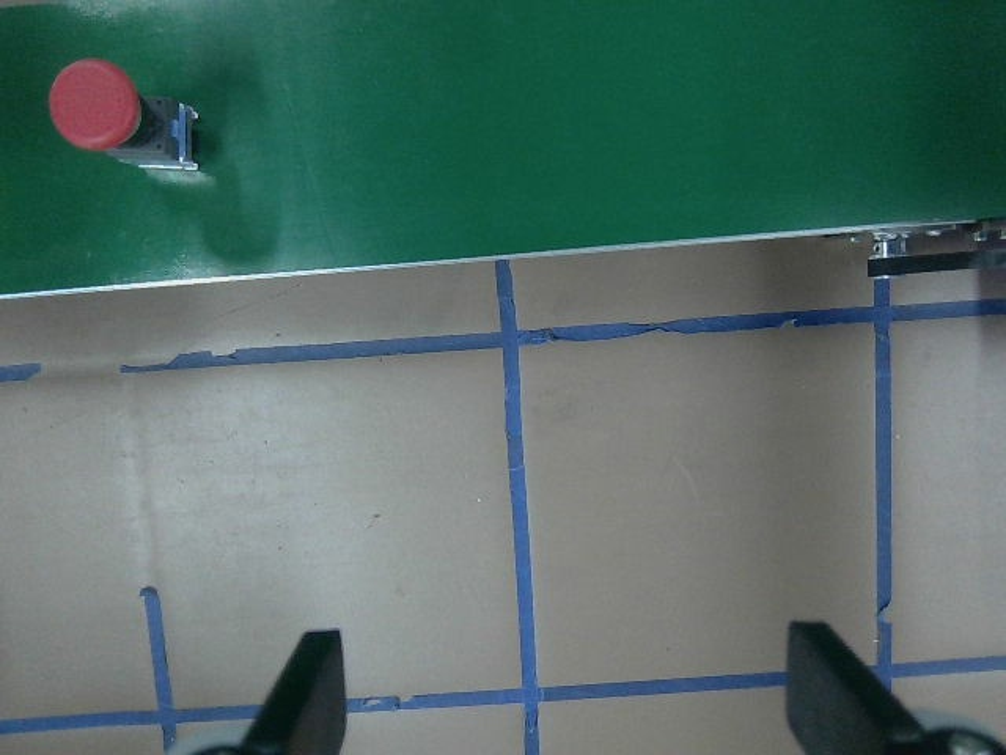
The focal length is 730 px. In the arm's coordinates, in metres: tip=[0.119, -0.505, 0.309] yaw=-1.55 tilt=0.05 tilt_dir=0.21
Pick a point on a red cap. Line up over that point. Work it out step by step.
Red cap: pixel (91, 95)
Going straight down, the gripper lands at: (531, 447)
Error right in the image ≈ -0.182 m
Error up in the image ≈ 0.173 m
Image right, in the arm's axes = (cos(yaw), sin(yaw)) = (cos(-1.55), sin(-1.55)) = (0.021, -1.000)
Image up, in the arm's axes = (-sin(yaw), cos(yaw)) = (1.000, 0.021)
Move = error right · image right + error up · image up = -0.182 · (0.021, -1.000) + 0.173 · (1.000, 0.021) = (0.169, 0.186) m
New position = tip + move = (0.119, -0.505) + (0.169, 0.186) = (0.288, -0.319) m
Length of the move = √(0.169² + 0.186²) = 0.251 m
Lined up to begin with (within 0.02 m)? 0.251 ≥ 0.02, so no
